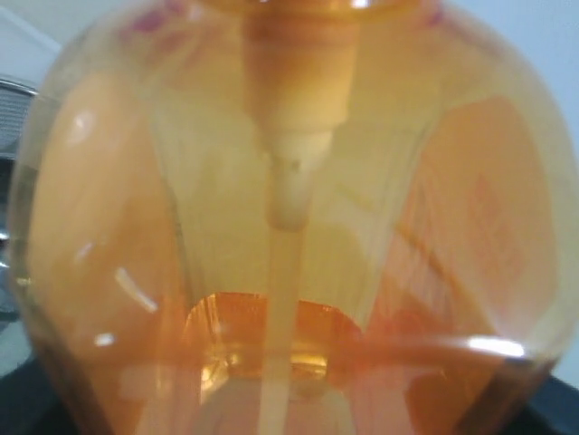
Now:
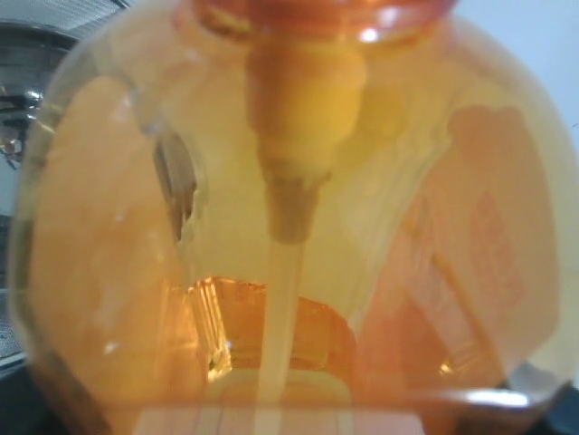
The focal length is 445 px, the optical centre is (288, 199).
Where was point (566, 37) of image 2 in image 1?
out of view
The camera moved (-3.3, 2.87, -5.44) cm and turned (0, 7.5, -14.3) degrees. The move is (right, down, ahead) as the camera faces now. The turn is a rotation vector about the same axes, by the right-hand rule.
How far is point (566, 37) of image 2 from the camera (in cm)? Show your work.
In image 1: out of view, so can't triangulate
Depth ~ 30.4 cm
